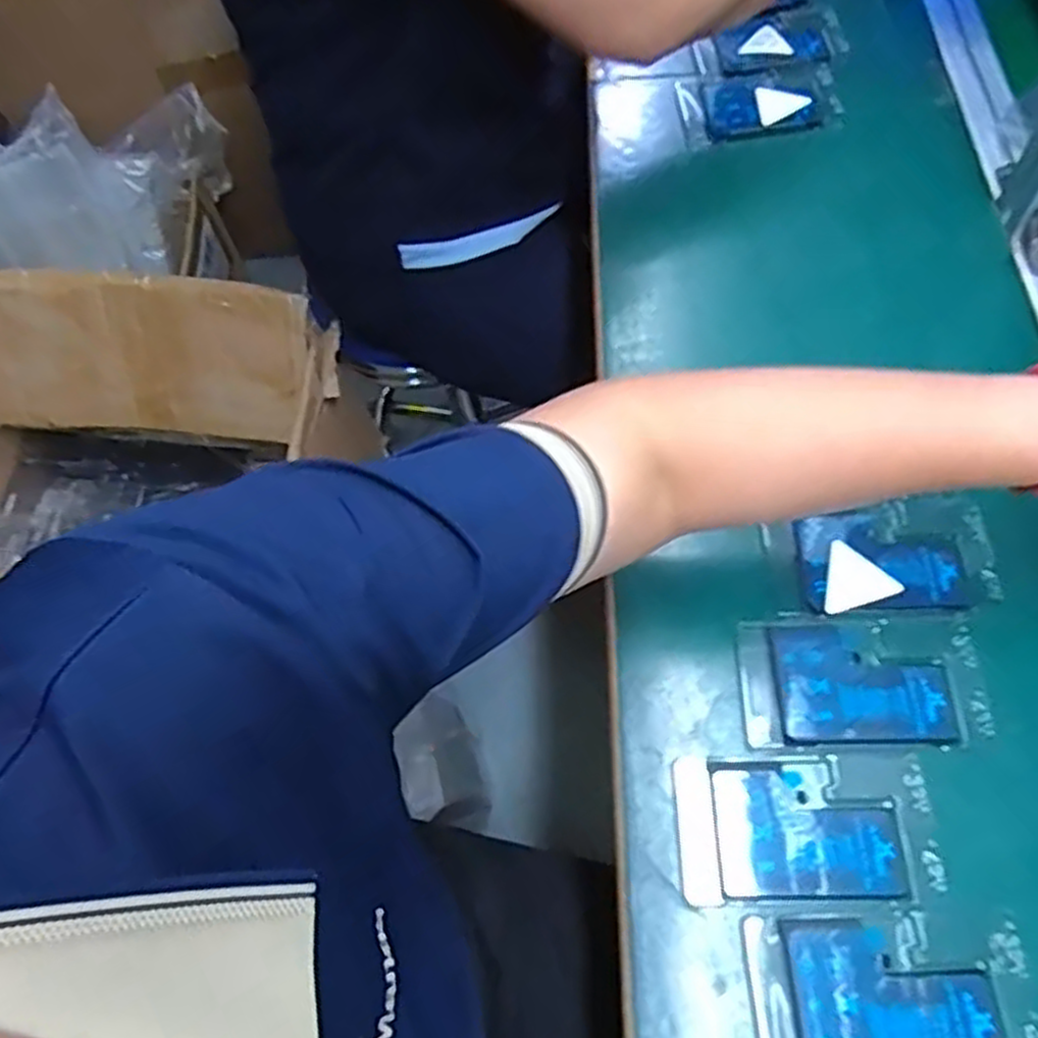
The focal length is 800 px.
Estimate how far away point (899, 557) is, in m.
0.470
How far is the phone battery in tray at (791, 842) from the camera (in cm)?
41.5
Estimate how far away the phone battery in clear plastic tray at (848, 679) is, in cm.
44.6
